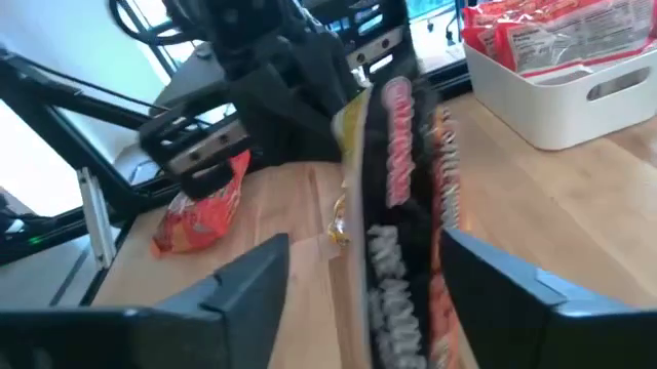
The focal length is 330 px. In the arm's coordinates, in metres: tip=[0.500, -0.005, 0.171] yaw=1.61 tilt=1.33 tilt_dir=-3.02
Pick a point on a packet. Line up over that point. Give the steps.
Packet: at (404, 205)
Where the gripper would land: (387, 289)
Offset right in the image ≈ 0.015 m
Offset up in the image ≈ 0.019 m
Image right, in the arm's axes = (cos(yaw), sin(yaw)) = (cos(1.61), sin(1.61)) = (-0.039, 0.999)
Image up, in the arm's axes = (-sin(yaw), cos(yaw)) = (-0.999, -0.039)
Move = offset right × image right + offset up × image up = 0.015 × (-0.039, 0.999) + 0.019 × (-0.999, -0.039) = (-0.020, 0.014) m
Goal = tip + move = (0.500, -0.005) + (-0.020, 0.014) = (0.480, 0.009) m
Distance to move = √((-0.020)² + 0.014²) = 0.024 m
Lined up before moving (within 0.02 m)? 0.024 ≥ 0.02, so no
